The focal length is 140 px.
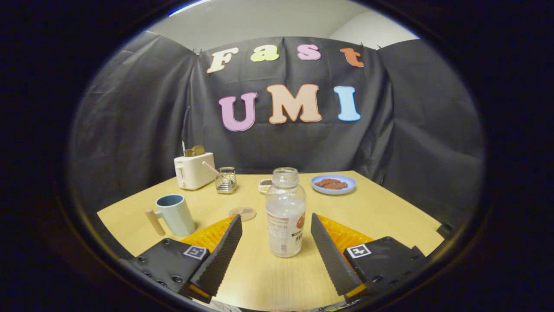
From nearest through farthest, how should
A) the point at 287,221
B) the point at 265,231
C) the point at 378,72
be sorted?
1. the point at 287,221
2. the point at 265,231
3. the point at 378,72

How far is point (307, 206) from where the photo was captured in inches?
16.11

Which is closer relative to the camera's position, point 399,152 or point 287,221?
point 287,221

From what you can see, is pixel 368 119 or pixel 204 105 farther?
pixel 204 105

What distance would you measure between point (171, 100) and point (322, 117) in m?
1.156

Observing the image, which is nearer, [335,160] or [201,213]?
[201,213]

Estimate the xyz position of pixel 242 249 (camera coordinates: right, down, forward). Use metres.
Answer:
(-0.075, 0.202, 0.223)

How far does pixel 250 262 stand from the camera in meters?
0.188

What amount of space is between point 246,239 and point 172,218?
6.61 inches

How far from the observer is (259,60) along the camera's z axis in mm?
842

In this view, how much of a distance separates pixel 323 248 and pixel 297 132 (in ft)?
2.804

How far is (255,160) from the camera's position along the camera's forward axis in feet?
3.155

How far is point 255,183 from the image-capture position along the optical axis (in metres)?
0.609

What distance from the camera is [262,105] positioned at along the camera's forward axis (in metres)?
0.893

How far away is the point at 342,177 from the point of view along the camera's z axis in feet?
1.887

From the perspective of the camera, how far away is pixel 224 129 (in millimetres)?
960

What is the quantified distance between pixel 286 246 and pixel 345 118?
2.952ft

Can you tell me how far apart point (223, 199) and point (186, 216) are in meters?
0.220

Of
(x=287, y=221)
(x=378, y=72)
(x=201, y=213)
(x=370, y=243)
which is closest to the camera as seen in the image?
(x=370, y=243)

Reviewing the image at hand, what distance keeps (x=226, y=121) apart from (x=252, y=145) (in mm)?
286

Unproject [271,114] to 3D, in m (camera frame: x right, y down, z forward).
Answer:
(-0.058, -0.359, 0.894)

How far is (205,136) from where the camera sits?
0.976 m

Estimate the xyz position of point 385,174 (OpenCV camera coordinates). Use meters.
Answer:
(0.780, 0.114, 0.836)
